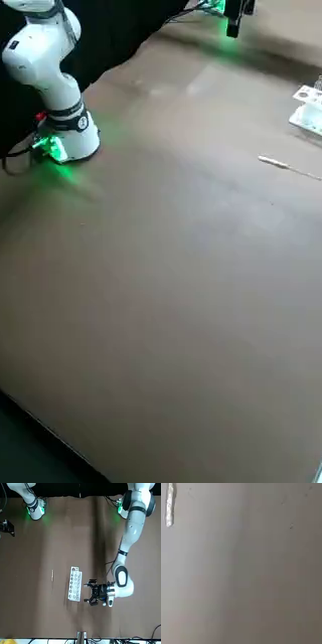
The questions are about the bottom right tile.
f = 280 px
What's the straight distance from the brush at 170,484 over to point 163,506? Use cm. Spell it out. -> Five centimetres
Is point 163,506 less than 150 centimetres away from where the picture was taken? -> Yes
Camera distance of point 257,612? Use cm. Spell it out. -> Sixty-three centimetres
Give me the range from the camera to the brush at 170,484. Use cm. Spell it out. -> Fifty-eight centimetres
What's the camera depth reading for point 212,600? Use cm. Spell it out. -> Sixty-three centimetres
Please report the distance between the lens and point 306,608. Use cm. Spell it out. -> Sixty-three centimetres
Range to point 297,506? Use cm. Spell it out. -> Fifty-eight centimetres
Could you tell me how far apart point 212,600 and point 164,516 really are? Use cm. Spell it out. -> Twenty-one centimetres
